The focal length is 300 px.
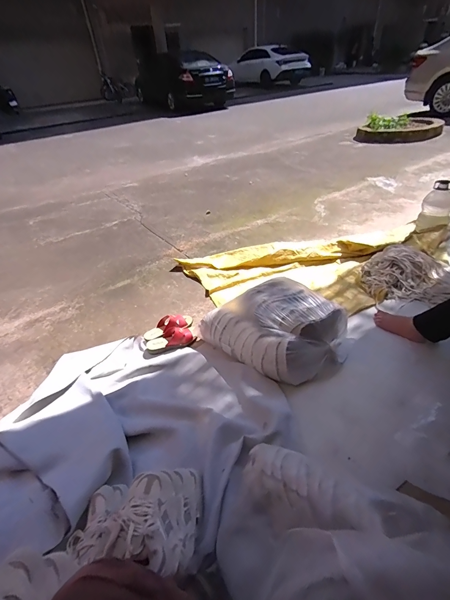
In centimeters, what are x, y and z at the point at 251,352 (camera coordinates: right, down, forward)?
(9.7, 19.1, 109.7)

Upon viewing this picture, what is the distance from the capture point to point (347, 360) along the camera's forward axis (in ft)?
3.744

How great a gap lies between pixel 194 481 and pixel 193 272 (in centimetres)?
119.3

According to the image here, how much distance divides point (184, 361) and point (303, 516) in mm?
698

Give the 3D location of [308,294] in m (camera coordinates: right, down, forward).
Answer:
(0.320, -0.022, 1.167)

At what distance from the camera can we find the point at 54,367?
1246mm

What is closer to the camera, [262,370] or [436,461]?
[436,461]

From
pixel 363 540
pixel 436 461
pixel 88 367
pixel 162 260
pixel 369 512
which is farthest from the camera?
pixel 162 260

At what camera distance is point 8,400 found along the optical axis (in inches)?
47.43

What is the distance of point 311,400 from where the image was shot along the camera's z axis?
1.026 metres

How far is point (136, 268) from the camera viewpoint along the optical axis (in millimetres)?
2009

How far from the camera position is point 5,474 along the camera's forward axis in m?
0.914

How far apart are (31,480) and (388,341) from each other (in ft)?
4.343

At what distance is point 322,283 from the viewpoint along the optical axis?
5.169 ft

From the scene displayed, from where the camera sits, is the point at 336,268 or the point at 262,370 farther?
the point at 336,268

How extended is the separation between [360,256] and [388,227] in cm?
57.3

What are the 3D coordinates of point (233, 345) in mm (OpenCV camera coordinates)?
(33, 172, 1157)

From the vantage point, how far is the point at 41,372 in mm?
1300

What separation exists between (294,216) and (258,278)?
35.91 inches

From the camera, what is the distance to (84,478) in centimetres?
84.3

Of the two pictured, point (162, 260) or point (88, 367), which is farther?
point (162, 260)

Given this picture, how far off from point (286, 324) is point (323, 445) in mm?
394

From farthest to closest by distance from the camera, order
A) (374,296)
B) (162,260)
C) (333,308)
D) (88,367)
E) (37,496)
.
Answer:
(162,260) > (374,296) > (88,367) > (333,308) > (37,496)
